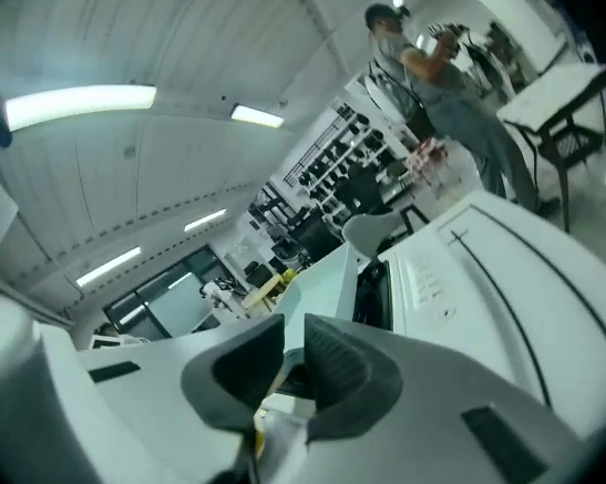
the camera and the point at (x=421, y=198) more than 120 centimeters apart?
Yes
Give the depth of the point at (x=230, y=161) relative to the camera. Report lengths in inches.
I'd estimate 108.0 inches.
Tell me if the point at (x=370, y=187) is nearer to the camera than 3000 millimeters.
Yes
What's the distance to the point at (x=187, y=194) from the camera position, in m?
Roughly 2.538 meters from the viewpoint.
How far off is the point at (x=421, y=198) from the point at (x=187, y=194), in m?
The distance is about 3.804 meters.
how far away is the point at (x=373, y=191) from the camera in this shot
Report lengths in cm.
I'd say 159.1 centimeters.
